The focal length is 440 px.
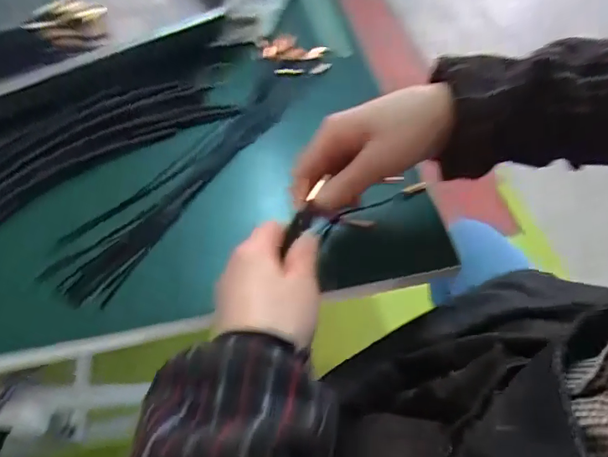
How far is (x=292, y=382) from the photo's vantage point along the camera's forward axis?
0.200m

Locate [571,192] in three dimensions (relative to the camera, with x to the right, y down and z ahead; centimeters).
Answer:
(37.3, -5.0, 61.4)

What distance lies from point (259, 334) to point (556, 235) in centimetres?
60.4

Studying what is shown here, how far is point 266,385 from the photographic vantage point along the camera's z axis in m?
0.195

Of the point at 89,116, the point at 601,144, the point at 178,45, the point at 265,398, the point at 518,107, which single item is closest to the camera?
the point at 265,398

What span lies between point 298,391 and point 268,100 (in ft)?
1.267

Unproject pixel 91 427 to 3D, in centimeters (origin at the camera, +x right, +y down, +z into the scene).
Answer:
(-40.7, 38.1, 84.4)

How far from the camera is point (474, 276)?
70.2 centimetres

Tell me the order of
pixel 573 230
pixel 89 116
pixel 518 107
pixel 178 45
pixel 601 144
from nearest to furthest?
pixel 518 107 → pixel 601 144 → pixel 89 116 → pixel 178 45 → pixel 573 230

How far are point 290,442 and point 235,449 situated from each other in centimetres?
2.3

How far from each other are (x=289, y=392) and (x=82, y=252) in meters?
0.304

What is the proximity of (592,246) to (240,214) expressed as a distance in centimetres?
53.4

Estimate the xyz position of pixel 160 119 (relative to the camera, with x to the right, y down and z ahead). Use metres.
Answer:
(-0.158, -0.120, 0.484)

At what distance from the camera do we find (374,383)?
0.561 metres

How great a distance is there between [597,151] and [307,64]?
321mm

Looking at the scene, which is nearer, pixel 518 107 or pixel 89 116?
pixel 518 107

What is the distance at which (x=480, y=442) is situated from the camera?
274 millimetres

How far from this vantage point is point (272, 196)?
653 mm

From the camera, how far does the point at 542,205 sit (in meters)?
0.633

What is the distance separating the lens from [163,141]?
0.482 meters

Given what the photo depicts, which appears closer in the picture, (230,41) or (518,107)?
(518,107)

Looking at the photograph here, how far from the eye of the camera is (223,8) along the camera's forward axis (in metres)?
0.589
